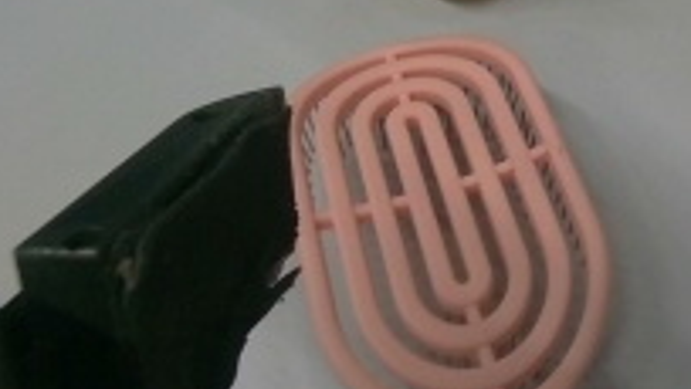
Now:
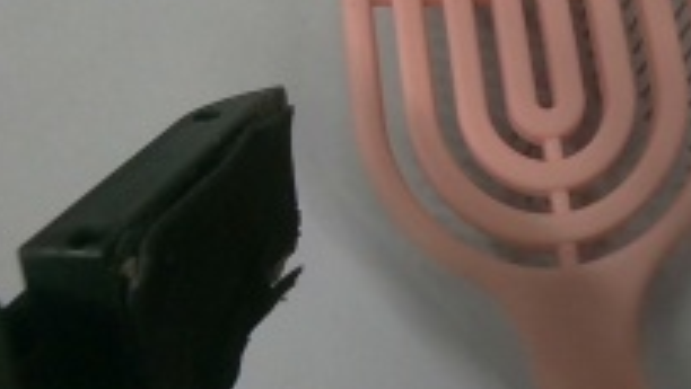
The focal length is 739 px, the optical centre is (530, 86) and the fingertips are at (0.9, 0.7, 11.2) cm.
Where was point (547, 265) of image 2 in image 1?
out of view
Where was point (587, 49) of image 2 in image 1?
[487, 232]
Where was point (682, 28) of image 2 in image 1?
[554, 203]
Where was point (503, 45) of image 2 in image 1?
[422, 241]
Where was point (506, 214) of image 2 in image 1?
[442, 373]
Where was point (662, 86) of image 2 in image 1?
[547, 250]
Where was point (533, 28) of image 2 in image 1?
[444, 224]
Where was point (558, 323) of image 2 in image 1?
out of view
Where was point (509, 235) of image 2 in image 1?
out of view
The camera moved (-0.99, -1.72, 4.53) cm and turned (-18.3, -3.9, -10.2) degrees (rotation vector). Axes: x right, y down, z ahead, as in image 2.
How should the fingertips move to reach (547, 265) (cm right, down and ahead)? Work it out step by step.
Same point in image 1: out of view, so can't triangulate
Depth by eye ≈ 14.0 cm
Right of the camera = (x - centre x) * depth / focal length = (547 - 530) * 14.0 / 739 = 0.3 cm
Down from the camera = (y - centre y) * depth / focal length = (265 - 86) * 14.0 / 739 = 3.4 cm
Offset = (right, down, depth) - fingertips = (0.3, 3.4, 14.0) - (0.9, 0.7, 11.2) = (-0.6, 2.7, 2.8) cm
If I closed now, would that point be between the fingertips? no
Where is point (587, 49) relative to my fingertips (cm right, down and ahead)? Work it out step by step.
Same point in image 1: (487, 232)
Lens distortion: small
Without the rotation = (487, 232) rotated by (18.3, 3.9, 10.2) degrees = (534, -11)
Parallax in y = -11 - 49 = -60 px
Pixels from centre = -11 - 86 = -97 px
Depth = (focal length * move down - pixels from centre * move ahead) / parallax = (739 * (-1.72) - (-97) * 4.53) / (-60) = (-1271.08 - (-439.41)) / (-60) = -831.67 / (-60) = 13.9 cm
Right of the camera = (x - centre x) * depth / focal length = (587 - 530) * 13.9 / 739 = 1.1 cm
Down from the camera = (y - centre y) * depth / focal length = (49 - 86) * 13.9 / 739 = -0.7 cm
Offset = (right, down, depth) - fingertips = (1.1, -0.7, 13.9) - (0.9, 0.7, 11.2) = (0.2, -1.4, 2.7) cm
If I closed now, would that point be between the fingertips? no
